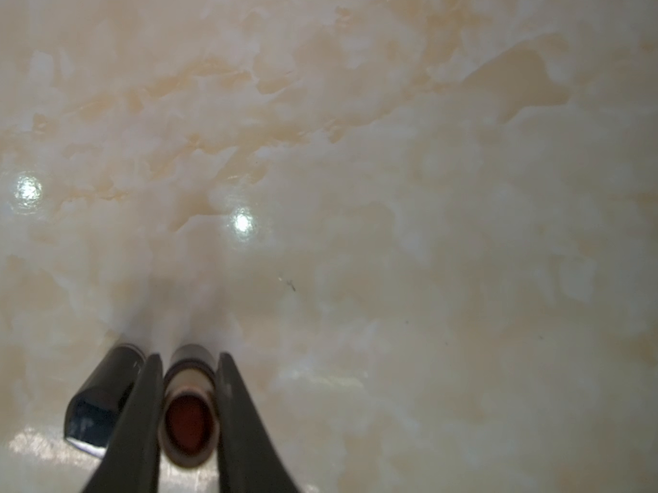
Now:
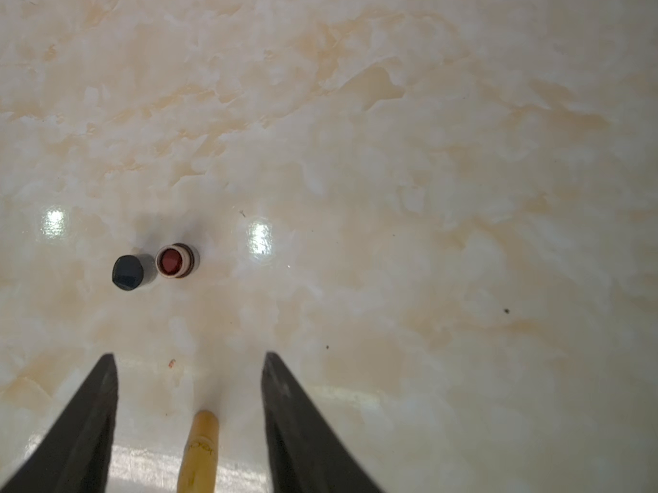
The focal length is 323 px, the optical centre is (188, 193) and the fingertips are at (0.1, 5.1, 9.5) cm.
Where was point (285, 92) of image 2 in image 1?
[370, 82]
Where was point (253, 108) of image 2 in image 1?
[314, 107]
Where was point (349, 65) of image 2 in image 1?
[480, 42]
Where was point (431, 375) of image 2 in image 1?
out of view
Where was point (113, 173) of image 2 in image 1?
[76, 203]
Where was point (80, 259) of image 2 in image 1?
[18, 344]
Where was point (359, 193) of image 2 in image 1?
[486, 263]
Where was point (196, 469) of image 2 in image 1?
out of view
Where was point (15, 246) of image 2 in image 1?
out of view
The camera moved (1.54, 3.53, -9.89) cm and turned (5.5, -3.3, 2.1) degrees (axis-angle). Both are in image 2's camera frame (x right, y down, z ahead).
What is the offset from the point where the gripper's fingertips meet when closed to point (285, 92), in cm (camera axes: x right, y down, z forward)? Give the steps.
Match in image 1: (370, 82)
Lens distortion: small
Corrected for the turn = (370, 82) rotated by (-5.5, 3.3, -2.1) degrees = (386, 106)
Disparity in x = 386 - 285 = 101 px
Pixels from centre = 386 - 188 = 198 px
Depth = (focal length · move right - pixels from centre · move ahead) / disparity = (323 · 1.54 - 198 · (-9.89)) / 101 = (497.42 - (-1958.22)) / 101 = 2455.64 / 101 = 24.3 cm
Right of the camera ≈ 7.4 cm
Down from the camera ≈ -7.1 cm
From the fingertips = (right, down, depth) - fingertips = (7.4, -7.1, 24.3) - (0.1, 5.1, 9.5) = (7.3, -12.2, 14.8) cm
Between the fingers? no
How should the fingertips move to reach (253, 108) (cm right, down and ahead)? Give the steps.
Match in image 1: (314, 107)
Lens distortion: small
Corrected for the turn = (314, 107) rotated by (-5.5, 3.3, -2.1) degrees = (330, 133)
Disparity in x = 330 - 253 = 77 px
Pixels from centre = 330 - 188 = 142 px
Depth = (focal length · move right - pixels from centre · move ahead) / disparity = (323 · 1.54 - 142 · (-9.89)) / 77 = (497.42 - (-1404.38)) / 77 = 1901.8 / 77 = 24.7 cm
Right of the camera ≈ 4.9 cm
Down from the camera ≈ -6.0 cm
From the fingertips = (right, down, depth) - fingertips = (4.9, -6.0, 24.7) - (0.1, 5.1, 9.5) = (4.8, -11.1, 15.2) cm
Between the fingers? no
